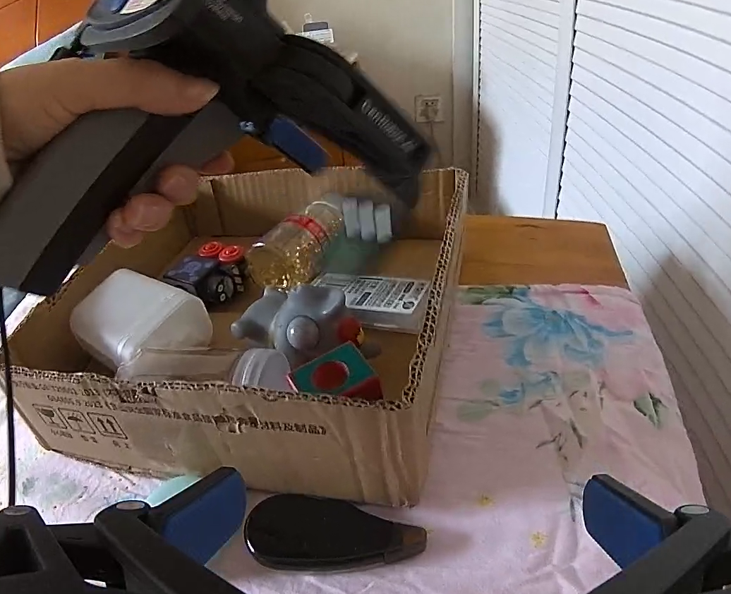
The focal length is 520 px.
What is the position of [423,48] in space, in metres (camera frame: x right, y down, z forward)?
(0.152, -0.721, 1.391)

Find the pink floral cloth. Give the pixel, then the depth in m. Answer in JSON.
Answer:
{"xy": [540, 407], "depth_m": 0.280}

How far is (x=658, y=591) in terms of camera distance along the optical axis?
5.5 cm

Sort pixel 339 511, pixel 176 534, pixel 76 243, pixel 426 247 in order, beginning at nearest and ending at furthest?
1. pixel 176 534
2. pixel 76 243
3. pixel 339 511
4. pixel 426 247

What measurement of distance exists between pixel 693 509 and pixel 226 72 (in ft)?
0.62

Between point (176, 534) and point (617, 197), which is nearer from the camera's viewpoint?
point (176, 534)

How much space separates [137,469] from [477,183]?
56.56 inches

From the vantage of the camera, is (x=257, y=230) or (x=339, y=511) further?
(x=257, y=230)

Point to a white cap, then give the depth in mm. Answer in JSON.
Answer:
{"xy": [264, 370], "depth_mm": 243}

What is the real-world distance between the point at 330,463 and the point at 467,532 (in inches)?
2.89

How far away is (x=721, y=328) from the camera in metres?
0.38

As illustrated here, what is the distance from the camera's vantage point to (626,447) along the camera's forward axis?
0.24 m

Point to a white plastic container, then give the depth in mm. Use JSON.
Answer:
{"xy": [142, 315], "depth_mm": 297}

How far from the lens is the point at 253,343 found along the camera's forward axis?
0.29 metres

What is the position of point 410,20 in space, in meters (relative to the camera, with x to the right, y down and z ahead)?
(0.109, -0.789, 1.344)

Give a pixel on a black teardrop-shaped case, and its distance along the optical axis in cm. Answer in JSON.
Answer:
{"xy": [329, 530], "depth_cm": 22.6}

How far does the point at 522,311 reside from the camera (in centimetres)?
34.7

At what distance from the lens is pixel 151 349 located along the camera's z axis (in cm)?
26.7

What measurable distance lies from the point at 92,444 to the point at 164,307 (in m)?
0.09

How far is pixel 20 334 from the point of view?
27.4 centimetres

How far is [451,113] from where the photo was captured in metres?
1.51
